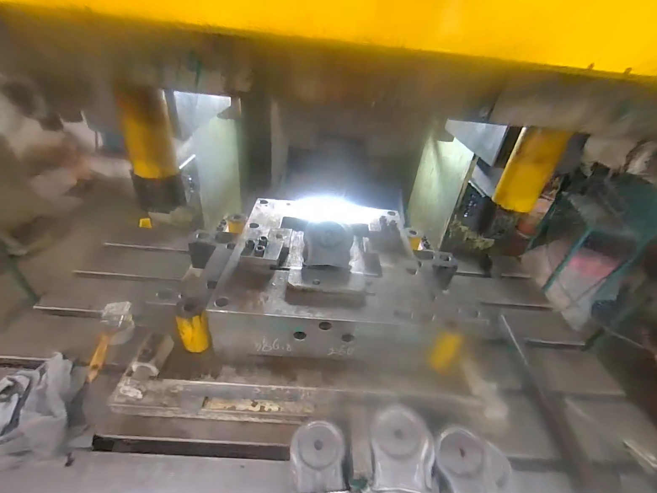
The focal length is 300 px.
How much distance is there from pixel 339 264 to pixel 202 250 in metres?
0.382

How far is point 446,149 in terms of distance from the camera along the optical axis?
115.1cm

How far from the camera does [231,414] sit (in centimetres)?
58.3

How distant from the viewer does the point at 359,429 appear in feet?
1.642

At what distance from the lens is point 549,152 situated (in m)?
0.362

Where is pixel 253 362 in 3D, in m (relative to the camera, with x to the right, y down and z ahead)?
(-0.138, 0.214, 0.554)

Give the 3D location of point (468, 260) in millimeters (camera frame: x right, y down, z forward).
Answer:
(528, 51, 1127)

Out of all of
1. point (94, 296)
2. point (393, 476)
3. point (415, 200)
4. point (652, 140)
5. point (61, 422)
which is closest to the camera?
point (652, 140)

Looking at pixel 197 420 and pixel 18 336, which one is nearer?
pixel 197 420

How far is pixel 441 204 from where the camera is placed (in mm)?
1177

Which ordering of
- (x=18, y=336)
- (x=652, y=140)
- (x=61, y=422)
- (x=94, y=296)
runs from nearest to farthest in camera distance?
(x=652, y=140), (x=61, y=422), (x=18, y=336), (x=94, y=296)

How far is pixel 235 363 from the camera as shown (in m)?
0.556

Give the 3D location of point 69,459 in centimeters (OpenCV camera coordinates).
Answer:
(-43.9, 36.0, 50.7)

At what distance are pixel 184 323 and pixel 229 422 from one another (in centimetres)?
23.5

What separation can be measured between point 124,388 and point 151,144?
0.372 meters

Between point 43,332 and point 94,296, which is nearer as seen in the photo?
point 43,332

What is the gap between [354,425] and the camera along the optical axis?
50.7 centimetres

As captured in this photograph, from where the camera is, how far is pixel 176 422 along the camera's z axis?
23.04 inches

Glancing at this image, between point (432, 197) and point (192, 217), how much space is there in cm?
95.5

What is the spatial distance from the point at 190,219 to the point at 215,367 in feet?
2.210

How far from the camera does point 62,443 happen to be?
0.511 metres

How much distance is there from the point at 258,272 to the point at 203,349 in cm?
18.7

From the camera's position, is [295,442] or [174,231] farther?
[174,231]
